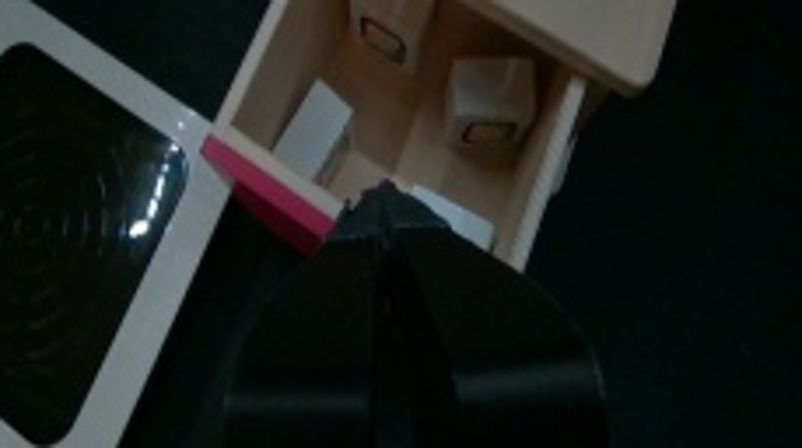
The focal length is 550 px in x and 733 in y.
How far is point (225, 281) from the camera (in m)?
0.260
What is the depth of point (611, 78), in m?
0.177
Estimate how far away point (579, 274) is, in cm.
25.7
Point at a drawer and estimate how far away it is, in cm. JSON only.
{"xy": [306, 33], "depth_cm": 23.1}
